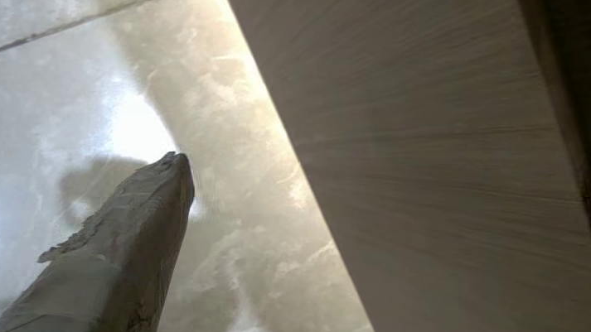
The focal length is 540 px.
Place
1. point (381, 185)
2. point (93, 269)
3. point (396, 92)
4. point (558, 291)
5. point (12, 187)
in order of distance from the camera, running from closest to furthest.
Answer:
point (93, 269), point (558, 291), point (396, 92), point (381, 185), point (12, 187)

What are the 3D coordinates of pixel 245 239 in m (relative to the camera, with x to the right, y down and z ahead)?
(-0.053, 0.082, 0.595)

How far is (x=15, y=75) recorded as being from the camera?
1.770 feet

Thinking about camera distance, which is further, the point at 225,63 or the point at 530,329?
the point at 225,63

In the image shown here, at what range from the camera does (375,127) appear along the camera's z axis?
22.0 centimetres

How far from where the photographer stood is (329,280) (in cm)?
61.9

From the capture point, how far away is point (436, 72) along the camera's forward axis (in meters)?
0.160

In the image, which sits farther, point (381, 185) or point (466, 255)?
point (381, 185)

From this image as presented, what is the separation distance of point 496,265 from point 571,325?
32 mm

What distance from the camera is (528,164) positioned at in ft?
0.447

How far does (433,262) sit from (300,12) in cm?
12.6

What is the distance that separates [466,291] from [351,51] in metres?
0.105

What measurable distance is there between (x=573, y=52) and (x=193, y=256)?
509 millimetres

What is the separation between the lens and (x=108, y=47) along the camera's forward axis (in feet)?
1.841

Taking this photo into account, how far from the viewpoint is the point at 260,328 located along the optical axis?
0.599 metres

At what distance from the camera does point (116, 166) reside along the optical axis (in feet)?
1.843

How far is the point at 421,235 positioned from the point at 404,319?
0.097 m

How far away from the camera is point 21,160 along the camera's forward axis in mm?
541

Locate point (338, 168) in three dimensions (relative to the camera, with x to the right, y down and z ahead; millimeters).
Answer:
(24, 2, 291)

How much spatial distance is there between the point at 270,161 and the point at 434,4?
0.461m

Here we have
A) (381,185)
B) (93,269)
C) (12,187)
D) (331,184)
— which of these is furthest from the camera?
(12,187)

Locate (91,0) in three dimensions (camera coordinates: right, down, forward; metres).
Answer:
(-0.197, -0.160, 0.557)
